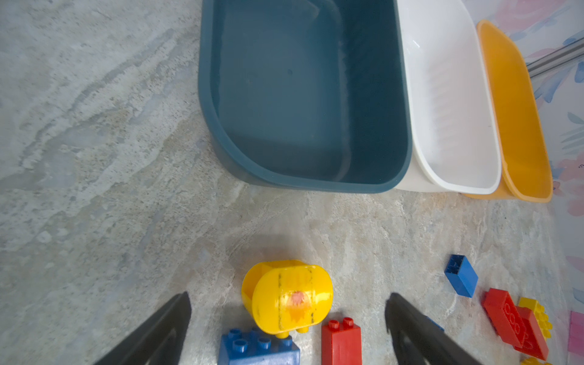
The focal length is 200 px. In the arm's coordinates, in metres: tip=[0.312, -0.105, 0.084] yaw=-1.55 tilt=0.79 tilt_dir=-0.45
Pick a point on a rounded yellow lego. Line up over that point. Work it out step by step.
Rounded yellow lego: at (286, 289)
Where the gripper would land: (257, 284)
Error right in the picture ≈ 0.021 m
Error up in the picture ≈ -0.004 m
Picture right, in the arm's axes = (cos(yaw), sin(yaw)) = (cos(-1.55), sin(-1.55)) = (0.021, -1.000)
Picture up, in the arm's axes = (-sin(yaw), cos(yaw)) = (1.000, 0.021)
Move = error right × picture right + error up × picture up = 0.021 × (0.021, -1.000) + (-0.004) × (1.000, 0.021) = (-0.004, -0.021) m
Goal = tip + move = (0.312, -0.105) + (-0.004, -0.021) = (0.308, -0.126) m
Distance to move = √((-0.004)² + (-0.021)²) = 0.021 m
Lined up before moving (within 0.02 m)? 0.021 ≥ 0.02, so no
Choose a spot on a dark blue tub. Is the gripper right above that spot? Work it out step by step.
Dark blue tub: at (303, 95)
Where the gripper would land: (257, 284)
Error right in the picture ≈ 0.049 m
Error up in the picture ≈ 0.158 m
Picture right, in the arm's axes = (cos(yaw), sin(yaw)) = (cos(-1.55), sin(-1.55)) = (0.021, -1.000)
Picture up, in the arm's axes = (-sin(yaw), cos(yaw)) = (1.000, 0.021)
Move = error right × picture right + error up × picture up = 0.049 × (0.021, -1.000) + 0.158 × (1.000, 0.021) = (0.159, -0.046) m
Goal = tip + move = (0.312, -0.105) + (0.159, -0.046) = (0.471, -0.151) m
Distance to move = √(0.159² + (-0.046)²) = 0.166 m
Lined up (within 0.02 m)? 0.166 ≥ 0.02, so no
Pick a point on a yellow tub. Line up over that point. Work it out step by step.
Yellow tub: at (526, 183)
Where the gripper would land: (257, 284)
Error right in the picture ≈ 0.436 m
Error up in the picture ≈ 0.104 m
Picture right, in the arm's axes = (cos(yaw), sin(yaw)) = (cos(-1.55), sin(-1.55)) = (0.021, -1.000)
Picture up, in the arm's axes = (-sin(yaw), cos(yaw)) = (1.000, 0.021)
Move = error right × picture right + error up × picture up = 0.436 × (0.021, -1.000) + 0.104 × (1.000, 0.021) = (0.113, -0.434) m
Goal = tip + move = (0.312, -0.105) + (0.113, -0.434) = (0.425, -0.539) m
Distance to move = √(0.113² + (-0.434)²) = 0.448 m
Lined up before moving (within 0.02 m)? 0.448 ≥ 0.02, so no
